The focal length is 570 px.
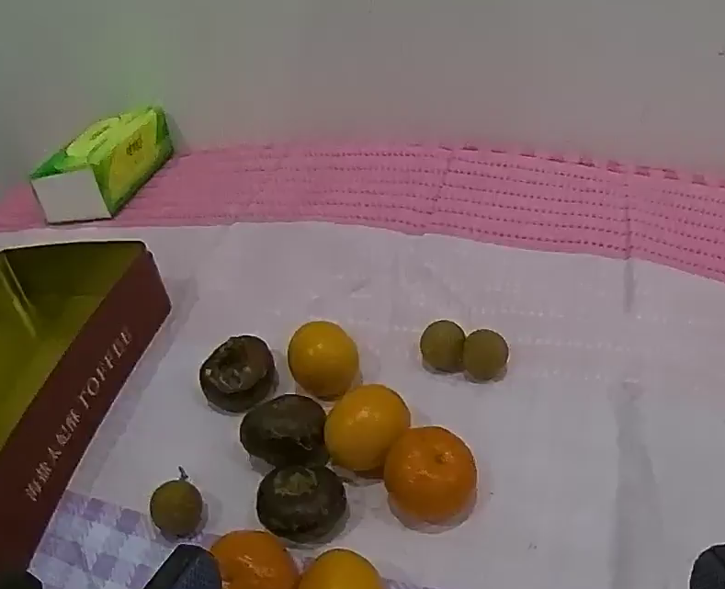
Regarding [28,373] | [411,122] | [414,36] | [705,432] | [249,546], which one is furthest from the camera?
[411,122]

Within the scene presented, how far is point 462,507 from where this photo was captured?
0.22 m

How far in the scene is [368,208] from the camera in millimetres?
440

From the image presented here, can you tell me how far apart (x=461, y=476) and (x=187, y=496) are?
0.12 m

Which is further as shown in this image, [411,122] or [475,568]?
[411,122]

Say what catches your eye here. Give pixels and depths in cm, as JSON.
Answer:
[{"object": "pink mat", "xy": [552, 204], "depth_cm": 41.9}]

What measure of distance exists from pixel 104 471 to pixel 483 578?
0.20 meters

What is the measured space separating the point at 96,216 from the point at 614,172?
1.566ft

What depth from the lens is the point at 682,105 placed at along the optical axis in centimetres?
40.5

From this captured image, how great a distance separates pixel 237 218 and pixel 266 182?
0.06m

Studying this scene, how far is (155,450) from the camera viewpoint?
27.9cm

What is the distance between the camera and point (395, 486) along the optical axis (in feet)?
0.72

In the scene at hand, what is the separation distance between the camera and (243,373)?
0.944 ft

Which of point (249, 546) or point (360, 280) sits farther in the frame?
point (360, 280)

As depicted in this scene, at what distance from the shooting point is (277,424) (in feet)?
0.81

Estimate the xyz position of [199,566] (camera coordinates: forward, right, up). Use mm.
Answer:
(93, -32, -49)

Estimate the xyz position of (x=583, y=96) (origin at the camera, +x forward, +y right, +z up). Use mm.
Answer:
(436, 178, 174)

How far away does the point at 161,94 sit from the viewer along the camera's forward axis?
561mm
